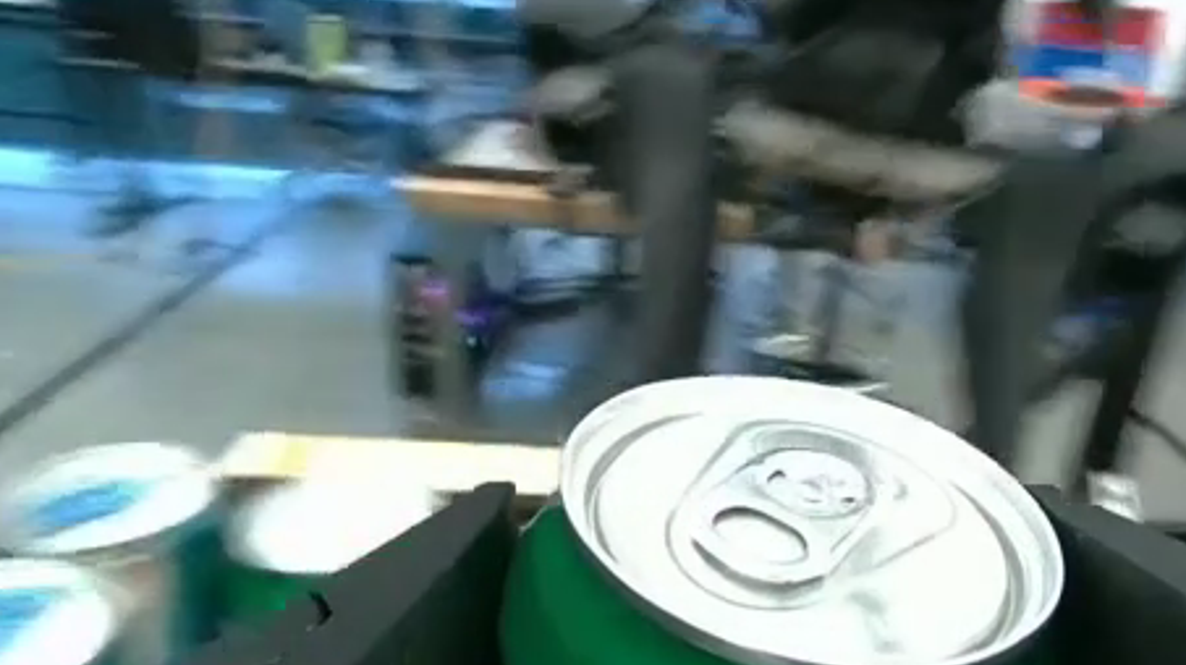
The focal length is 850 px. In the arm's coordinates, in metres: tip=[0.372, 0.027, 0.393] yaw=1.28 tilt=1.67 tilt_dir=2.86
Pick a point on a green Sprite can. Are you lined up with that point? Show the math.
Green Sprite can: at (116, 511)
Going straight down, the gripper lands at: (770, 524)
Gap right in the image: about -0.152 m
Gap up in the image: about 0.094 m
Image right, in the arm's axes = (cos(yaw), sin(yaw)) = (cos(1.28), sin(1.28)) = (0.287, 0.958)
Image up, in the arm's axes = (-sin(yaw), cos(yaw)) = (-0.958, 0.287)
Move = gap right * image right + gap up * image up = -0.152 * (0.287, 0.958) + 0.094 * (-0.958, 0.287) = (-0.134, -0.119) m
Target = tip + move = (0.372, 0.027) + (-0.134, -0.119) = (0.238, -0.092) m
Length of the move = sqrt((-0.134)^2 + (-0.119)^2) = 0.179 m
Lined up (within 0.02 m)? 0.179 >= 0.02, so no
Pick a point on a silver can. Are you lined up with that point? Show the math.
Silver can: at (802, 524)
Going straight down, the gripper lands at: (770, 524)
Gap right in the image: about 0.002 m
Gap up in the image: about -0.010 m
Image right, in the arm's axes = (cos(yaw), sin(yaw)) = (cos(1.28), sin(1.28)) = (0.287, 0.958)
Image up, in the arm's axes = (-sin(yaw), cos(yaw)) = (-0.958, 0.287)
Move = gap right * image right + gap up * image up = 0.002 * (0.287, 0.958) + (-0.010) * (-0.958, 0.287) = (0.010, -0.001) m
Target = tip + move = (0.372, 0.027) + (0.010, -0.001) = (0.382, 0.026) m
Length of the move = sqrt(0.010^2 + (-0.001)^2) = 0.010 m
Lined up (within 0.02 m)? 0.010 < 0.02, so yes
